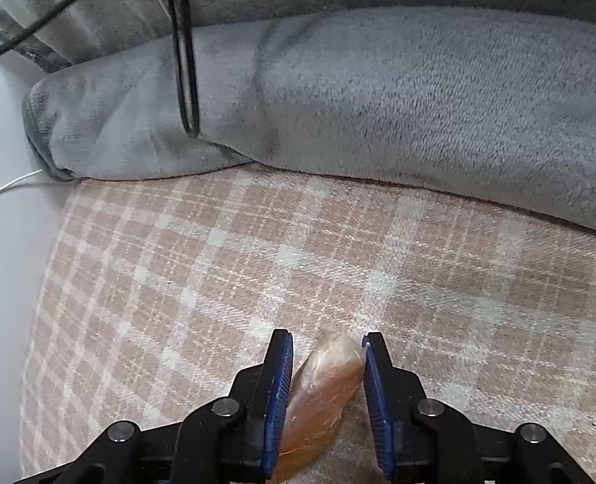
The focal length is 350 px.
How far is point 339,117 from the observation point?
0.429 ft

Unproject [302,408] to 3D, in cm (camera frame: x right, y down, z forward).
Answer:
(0.1, 5.6, 10.7)

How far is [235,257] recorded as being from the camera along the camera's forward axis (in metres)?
0.183

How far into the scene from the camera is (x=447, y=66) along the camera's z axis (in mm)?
101

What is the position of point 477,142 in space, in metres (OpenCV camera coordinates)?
(0.063, -0.036, 0.107)

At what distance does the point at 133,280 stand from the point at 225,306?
0.264ft

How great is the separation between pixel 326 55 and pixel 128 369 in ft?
0.683

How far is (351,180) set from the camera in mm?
171

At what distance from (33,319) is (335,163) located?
0.327 meters

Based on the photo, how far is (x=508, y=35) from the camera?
8.7 centimetres

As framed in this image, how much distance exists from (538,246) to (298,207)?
11.7 cm

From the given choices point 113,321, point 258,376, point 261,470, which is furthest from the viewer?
point 113,321

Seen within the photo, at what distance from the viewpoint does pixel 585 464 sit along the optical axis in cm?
8.3

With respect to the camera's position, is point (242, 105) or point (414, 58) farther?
point (242, 105)

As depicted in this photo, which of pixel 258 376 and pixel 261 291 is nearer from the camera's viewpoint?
pixel 258 376

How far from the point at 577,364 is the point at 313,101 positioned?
0.510 feet

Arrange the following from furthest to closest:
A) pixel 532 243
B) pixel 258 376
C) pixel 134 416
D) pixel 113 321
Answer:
pixel 113 321 → pixel 134 416 → pixel 532 243 → pixel 258 376

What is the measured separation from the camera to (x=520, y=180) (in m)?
0.108

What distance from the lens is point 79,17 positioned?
0.171 metres

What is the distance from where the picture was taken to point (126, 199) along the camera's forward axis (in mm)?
245

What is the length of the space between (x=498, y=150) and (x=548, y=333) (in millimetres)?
78

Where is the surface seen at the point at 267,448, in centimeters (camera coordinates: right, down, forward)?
(-0.7, 4.5, 6.5)
